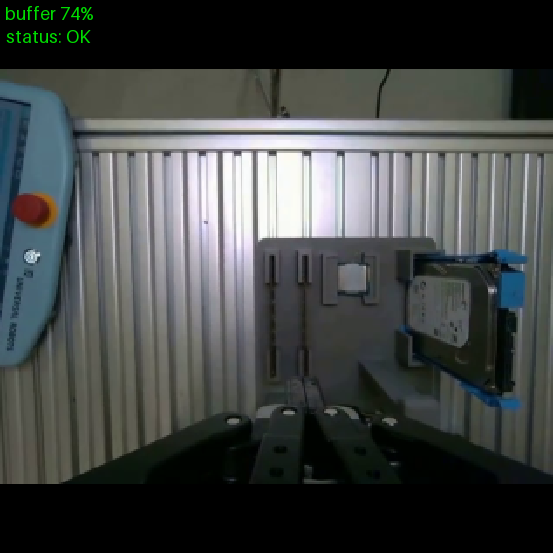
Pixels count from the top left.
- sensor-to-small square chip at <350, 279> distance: 39 cm
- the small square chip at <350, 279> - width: 3 cm
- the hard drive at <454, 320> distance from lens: 30 cm
